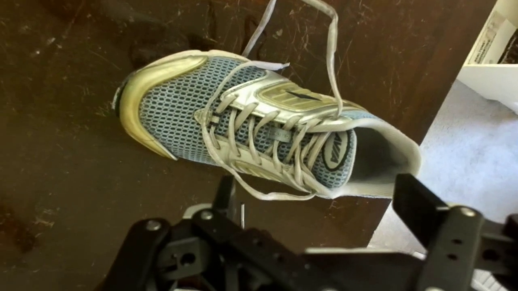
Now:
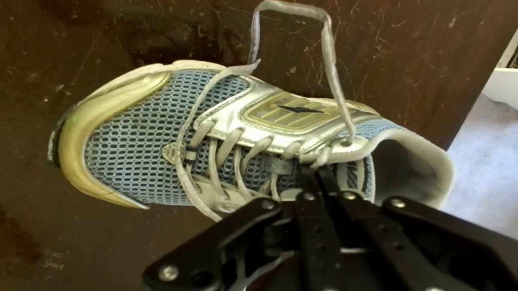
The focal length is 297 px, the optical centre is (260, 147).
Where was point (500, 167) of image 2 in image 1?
[495, 165]
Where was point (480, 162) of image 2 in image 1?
[475, 160]
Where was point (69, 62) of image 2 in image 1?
[61, 15]
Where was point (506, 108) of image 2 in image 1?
[498, 107]
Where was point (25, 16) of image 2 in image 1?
out of view
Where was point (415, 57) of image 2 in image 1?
[397, 24]
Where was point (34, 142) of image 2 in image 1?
[26, 94]
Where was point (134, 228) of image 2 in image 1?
[123, 186]
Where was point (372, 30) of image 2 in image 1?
out of view
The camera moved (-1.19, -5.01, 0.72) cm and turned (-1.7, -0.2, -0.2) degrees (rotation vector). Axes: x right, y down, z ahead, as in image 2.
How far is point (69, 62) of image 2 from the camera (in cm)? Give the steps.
In image 1: (61, 15)
Lens distortion: small
Without the rotation = (61, 15) rotated by (1.7, 0.2, 0.2) degrees = (60, 4)
Shift in y = 4 - 62 = -58 px
Pixels from centre = 4 - 147 = -143 px
Depth = (focal length * move down - pixels from centre * move ahead) / shift = (297 * (-5.01) - (-143) * 0.72) / (-58) = (-1487.97 - (-102.96)) / (-58) = -1385.01 / (-58) = 23.9 cm
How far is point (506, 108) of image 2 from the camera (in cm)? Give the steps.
In image 1: (498, 107)
Lens distortion: small
Without the rotation = (498, 107) rotated by (1.7, 0.2, 0.2) degrees = (501, 99)
Shift in y = 99 - 108 = -9 px, too small to triangulate
Estimated depth ≈ 139.1 cm
